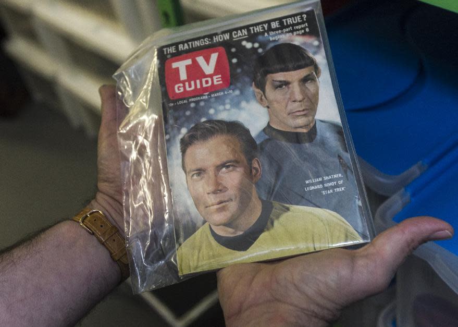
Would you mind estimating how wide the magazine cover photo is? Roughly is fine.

About 13 cm.

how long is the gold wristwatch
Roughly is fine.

About 7 cm.

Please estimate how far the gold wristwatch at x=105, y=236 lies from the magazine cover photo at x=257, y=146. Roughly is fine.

About 17 cm.

